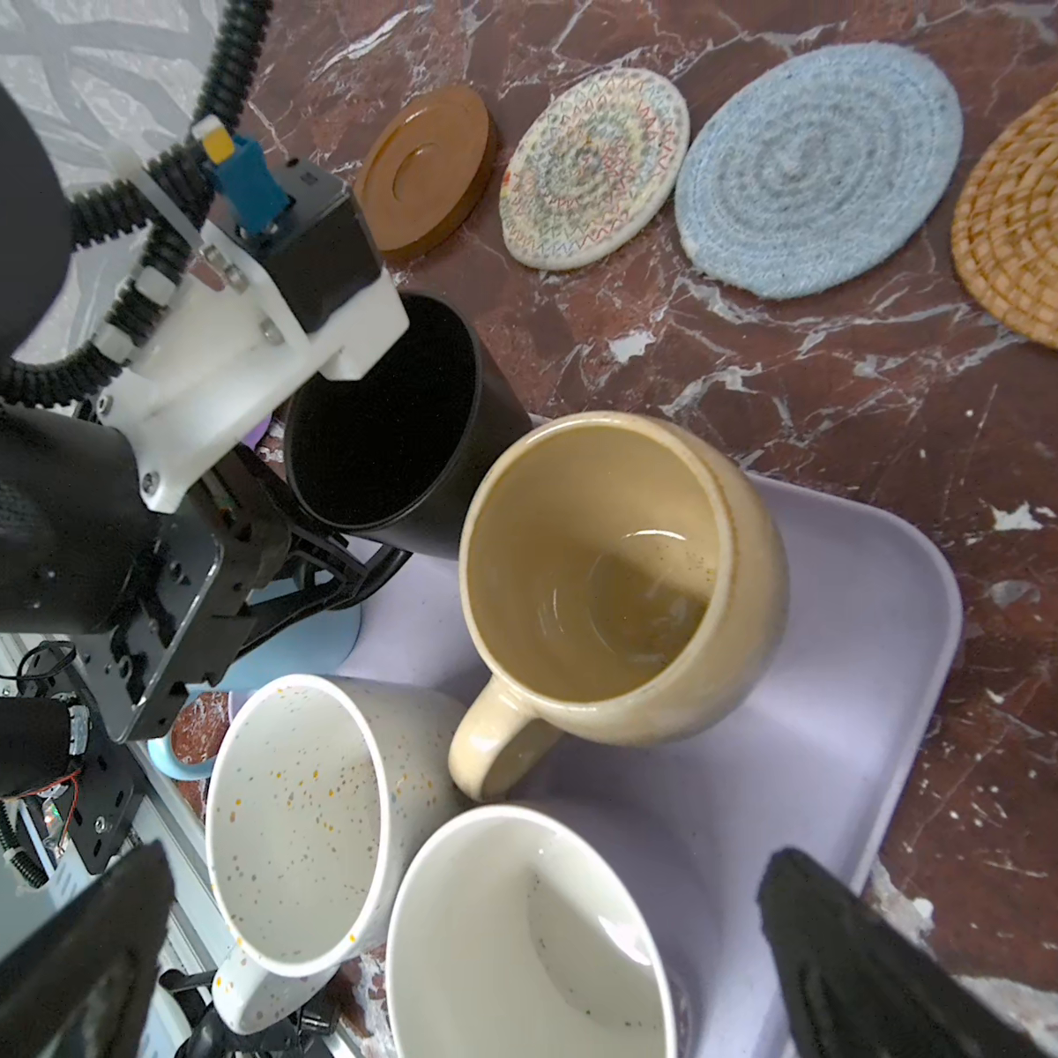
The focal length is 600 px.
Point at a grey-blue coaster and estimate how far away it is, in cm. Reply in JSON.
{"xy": [823, 160], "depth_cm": 25.1}
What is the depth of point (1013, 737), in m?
0.184
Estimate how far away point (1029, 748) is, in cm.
18.2
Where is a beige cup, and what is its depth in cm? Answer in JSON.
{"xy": [622, 548], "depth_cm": 24.8}
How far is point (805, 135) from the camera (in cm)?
25.7
